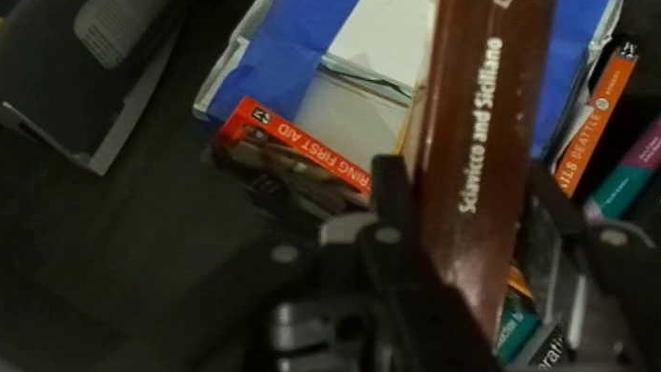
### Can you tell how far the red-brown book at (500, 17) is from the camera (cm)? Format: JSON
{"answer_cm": 14.6}

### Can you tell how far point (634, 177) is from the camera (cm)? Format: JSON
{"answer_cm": 46.9}

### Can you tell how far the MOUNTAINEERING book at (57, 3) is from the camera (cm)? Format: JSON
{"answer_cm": 53.0}

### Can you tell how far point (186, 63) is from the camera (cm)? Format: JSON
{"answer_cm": 67.9}

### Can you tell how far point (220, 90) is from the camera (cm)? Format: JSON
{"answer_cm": 41.1}

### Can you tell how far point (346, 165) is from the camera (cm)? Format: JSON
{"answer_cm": 38.6}

